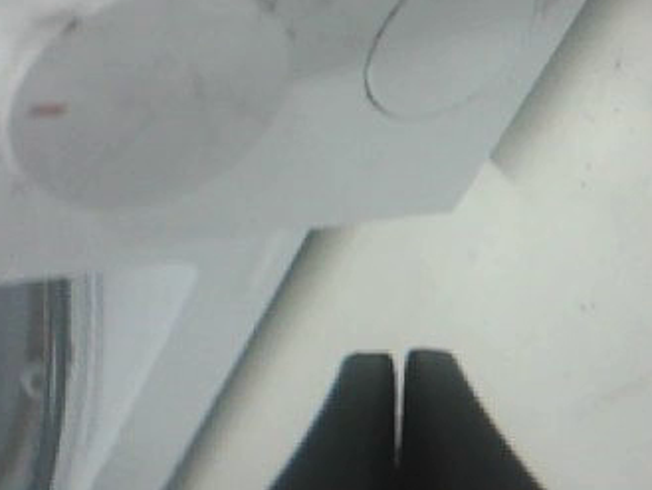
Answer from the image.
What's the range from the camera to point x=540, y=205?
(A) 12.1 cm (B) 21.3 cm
(B)
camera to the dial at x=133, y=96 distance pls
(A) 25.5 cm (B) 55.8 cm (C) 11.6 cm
(C)
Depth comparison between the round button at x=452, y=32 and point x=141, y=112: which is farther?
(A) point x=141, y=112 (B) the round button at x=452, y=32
(B)
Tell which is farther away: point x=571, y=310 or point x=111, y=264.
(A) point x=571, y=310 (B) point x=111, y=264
(A)
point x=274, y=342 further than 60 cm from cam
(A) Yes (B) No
(B)
